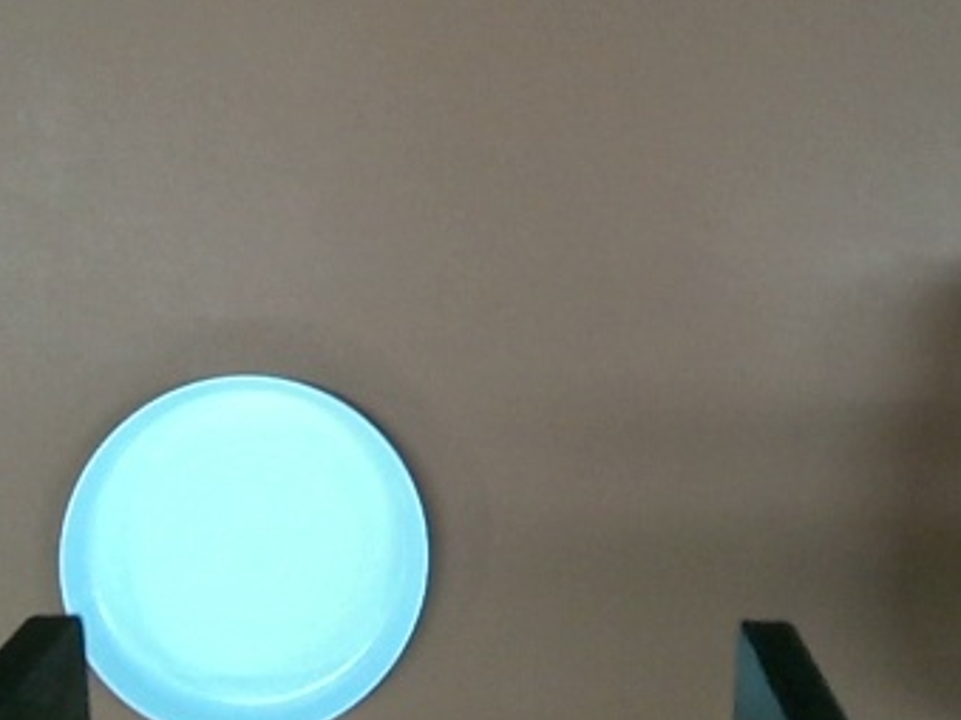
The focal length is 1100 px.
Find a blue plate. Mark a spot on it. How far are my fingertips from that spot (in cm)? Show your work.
Where the fingertips would meet: pixel (410, 682), depth ≈ 16.4 cm
Blue plate: pixel (248, 557), depth ≈ 57.1 cm
Ahead = object depth - fingertip depth = 57.1 - 16.4 = 40.7 cm
Right of the fingertips ≈ -11.0 cm
Down from the fingertips ≈ 8.9 cm
Straight-line distance = √(ahead² + right² + down²) = √(40.7² + (-11.0)² + 8.9²) = 43.1 cm
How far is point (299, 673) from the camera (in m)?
0.569
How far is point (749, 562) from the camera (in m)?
0.592
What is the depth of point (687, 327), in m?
0.595
